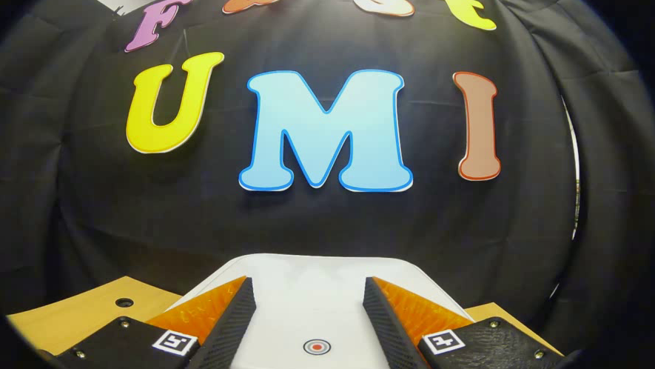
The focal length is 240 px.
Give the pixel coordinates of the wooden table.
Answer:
(78, 318)

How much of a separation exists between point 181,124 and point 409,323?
56.2 cm

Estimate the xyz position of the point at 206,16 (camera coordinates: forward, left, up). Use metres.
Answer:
(0.472, 0.359, 0.591)

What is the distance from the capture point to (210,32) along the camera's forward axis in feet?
1.533

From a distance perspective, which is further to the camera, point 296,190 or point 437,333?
point 296,190

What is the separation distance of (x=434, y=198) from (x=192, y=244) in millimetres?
556

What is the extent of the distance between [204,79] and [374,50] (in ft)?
1.333

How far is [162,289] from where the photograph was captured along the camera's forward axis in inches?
19.59

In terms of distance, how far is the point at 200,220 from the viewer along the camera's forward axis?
0.466m

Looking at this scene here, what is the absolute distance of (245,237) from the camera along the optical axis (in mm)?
467

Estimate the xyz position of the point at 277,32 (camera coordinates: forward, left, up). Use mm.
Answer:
(461, 114, 426)

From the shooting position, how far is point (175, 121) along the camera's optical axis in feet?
1.466

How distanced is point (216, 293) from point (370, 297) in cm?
9.9

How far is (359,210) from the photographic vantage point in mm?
458

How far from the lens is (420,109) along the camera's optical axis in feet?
1.472

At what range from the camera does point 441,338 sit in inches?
2.53

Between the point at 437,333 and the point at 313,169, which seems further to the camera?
the point at 313,169
